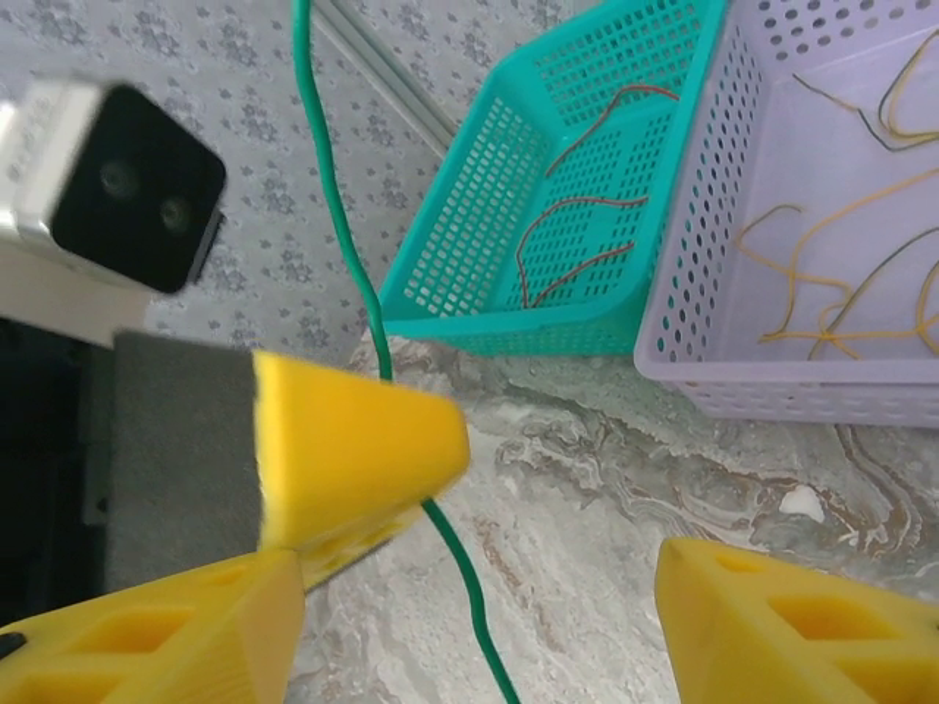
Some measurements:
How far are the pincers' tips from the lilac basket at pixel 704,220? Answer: approx. 0.347 m
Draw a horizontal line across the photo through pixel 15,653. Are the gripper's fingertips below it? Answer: no
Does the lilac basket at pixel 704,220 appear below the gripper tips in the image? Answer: no
